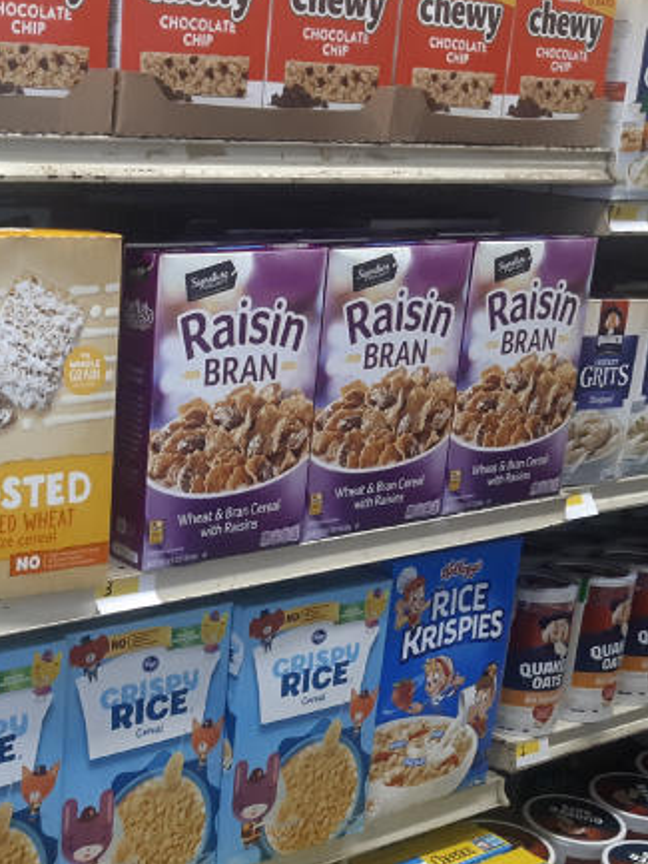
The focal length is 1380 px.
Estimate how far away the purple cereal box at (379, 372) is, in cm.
182.1
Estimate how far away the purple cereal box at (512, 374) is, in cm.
197.3
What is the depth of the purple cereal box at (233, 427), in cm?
166.5
